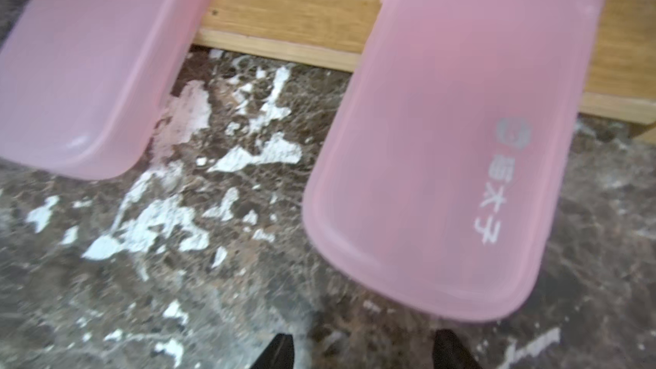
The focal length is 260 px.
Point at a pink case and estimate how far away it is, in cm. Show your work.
Location: (511, 33)
Edges: (343, 100), (567, 152)
Span in pixels = √((567 − 343)² + (152 − 100)²) = 230 px
True span ≈ 7.5 cm
Distance from the camera = focal length × true span / span in pixels = 260 × 7.5 / 230 = 8.5 cm
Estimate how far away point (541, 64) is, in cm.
8.9
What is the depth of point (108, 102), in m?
0.108
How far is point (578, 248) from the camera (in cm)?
10.8
